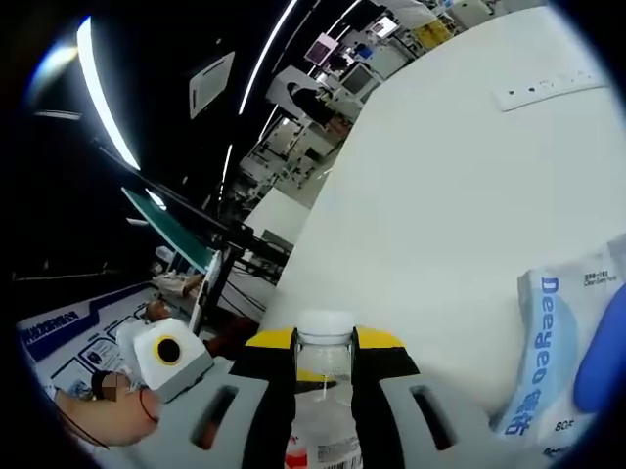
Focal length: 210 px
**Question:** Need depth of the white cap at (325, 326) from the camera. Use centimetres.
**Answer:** It's about 10.5 centimetres away.

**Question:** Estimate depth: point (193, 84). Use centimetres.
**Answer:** 173.6 centimetres from the camera.

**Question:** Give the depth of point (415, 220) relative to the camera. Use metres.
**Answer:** Close to 0.208 metres.

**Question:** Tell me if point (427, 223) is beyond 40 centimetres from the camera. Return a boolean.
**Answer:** False

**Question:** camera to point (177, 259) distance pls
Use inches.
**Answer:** Estimated at 144.9 inches.

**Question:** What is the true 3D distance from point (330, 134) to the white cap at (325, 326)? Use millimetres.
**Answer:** It comes to 3968 millimetres.

